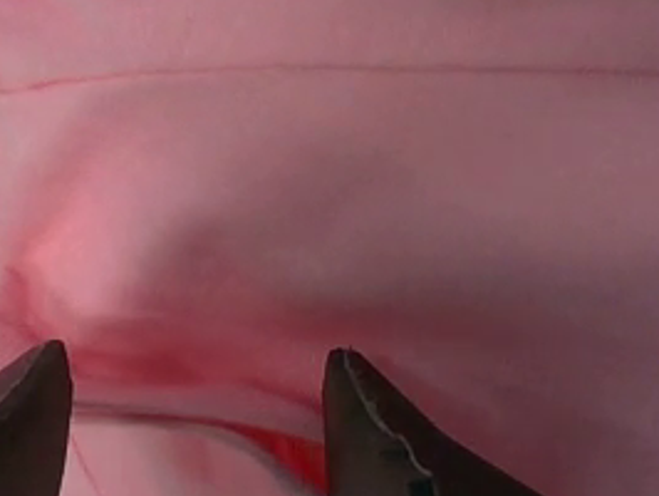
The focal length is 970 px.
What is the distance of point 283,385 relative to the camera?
16.9cm

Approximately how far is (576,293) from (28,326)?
10.3 centimetres

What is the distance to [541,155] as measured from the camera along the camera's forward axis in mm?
137

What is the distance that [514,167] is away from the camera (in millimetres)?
139

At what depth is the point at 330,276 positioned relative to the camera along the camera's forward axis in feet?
0.507

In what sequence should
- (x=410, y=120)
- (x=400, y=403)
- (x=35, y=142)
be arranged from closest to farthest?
(x=400, y=403)
(x=410, y=120)
(x=35, y=142)

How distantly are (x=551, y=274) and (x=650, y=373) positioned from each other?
2.0 cm

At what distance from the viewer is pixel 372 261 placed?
0.494 ft

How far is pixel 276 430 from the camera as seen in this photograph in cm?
17.1

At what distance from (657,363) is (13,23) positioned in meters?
0.125

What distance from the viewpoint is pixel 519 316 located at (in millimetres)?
145

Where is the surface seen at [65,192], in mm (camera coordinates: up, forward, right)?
(10, 173, -48)

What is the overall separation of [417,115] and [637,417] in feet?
0.177

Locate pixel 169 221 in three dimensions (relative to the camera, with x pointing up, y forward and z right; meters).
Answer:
(0.004, 0.162, -0.027)

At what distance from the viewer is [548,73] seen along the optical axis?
134 millimetres

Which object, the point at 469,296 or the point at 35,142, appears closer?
the point at 469,296

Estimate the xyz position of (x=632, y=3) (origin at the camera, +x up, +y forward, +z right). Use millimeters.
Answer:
(31, 127, 38)

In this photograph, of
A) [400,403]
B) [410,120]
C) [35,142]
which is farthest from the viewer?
[35,142]

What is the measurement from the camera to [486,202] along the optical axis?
0.463 ft

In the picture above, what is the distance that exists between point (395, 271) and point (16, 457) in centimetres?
6.4

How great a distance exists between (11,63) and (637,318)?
11.7 centimetres

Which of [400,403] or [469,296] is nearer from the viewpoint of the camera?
[400,403]

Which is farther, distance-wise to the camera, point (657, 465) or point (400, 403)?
point (657, 465)
